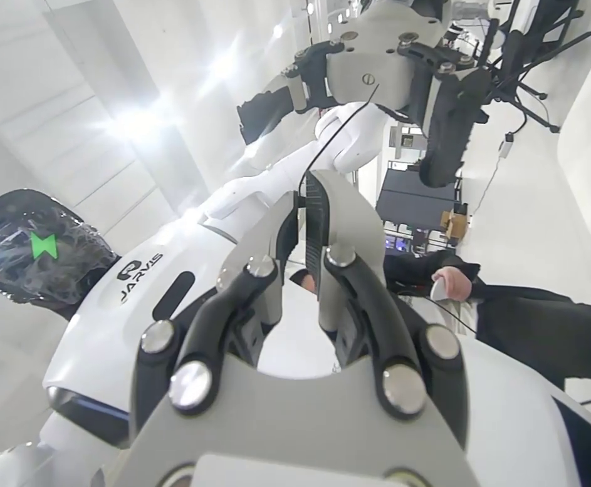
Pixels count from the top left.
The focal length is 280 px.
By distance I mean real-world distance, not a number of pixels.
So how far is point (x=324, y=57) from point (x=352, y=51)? The estimated distance from point (x=352, y=51) to point (x=324, y=57) is 19 millimeters.
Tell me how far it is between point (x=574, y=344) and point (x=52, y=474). Measured in 3D, the distance from point (x=574, y=344) to point (x=52, y=474) is 920 millimeters.
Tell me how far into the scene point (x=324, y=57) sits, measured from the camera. Seen from the camera, point (x=324, y=57) lies at a depth of 162 millimeters.
